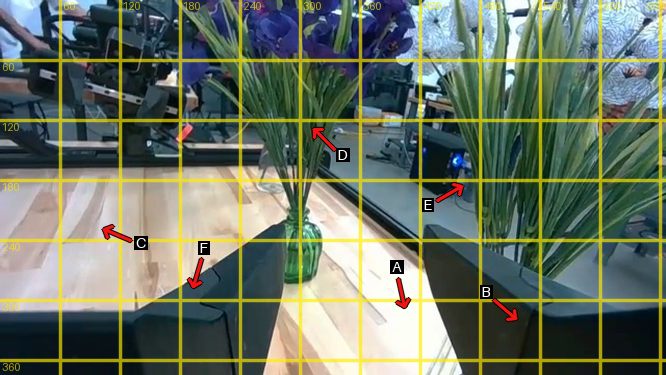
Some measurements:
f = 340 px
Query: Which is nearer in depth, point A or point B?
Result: point B
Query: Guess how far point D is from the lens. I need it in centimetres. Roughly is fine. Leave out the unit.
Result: 31
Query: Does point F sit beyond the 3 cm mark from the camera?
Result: yes
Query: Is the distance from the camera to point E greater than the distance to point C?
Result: yes
